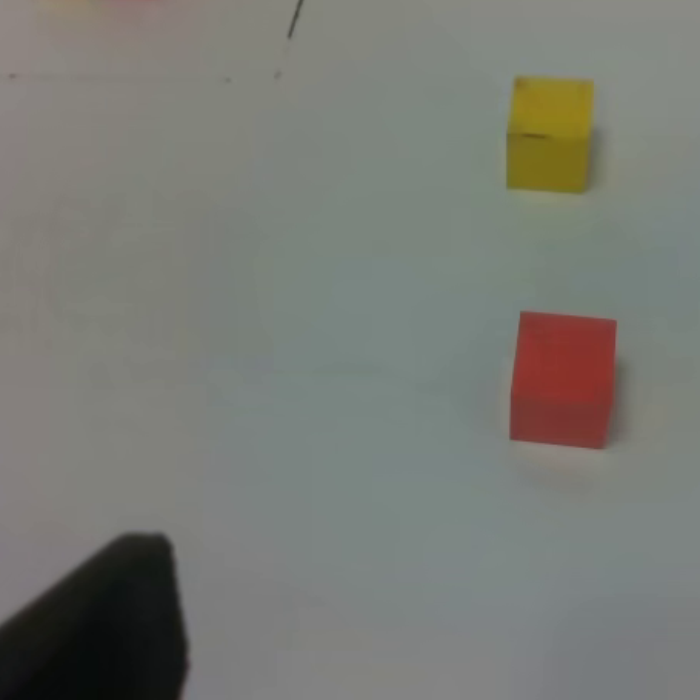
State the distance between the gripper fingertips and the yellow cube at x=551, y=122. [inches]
14.2 inches

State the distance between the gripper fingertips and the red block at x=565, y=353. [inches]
10.2 inches

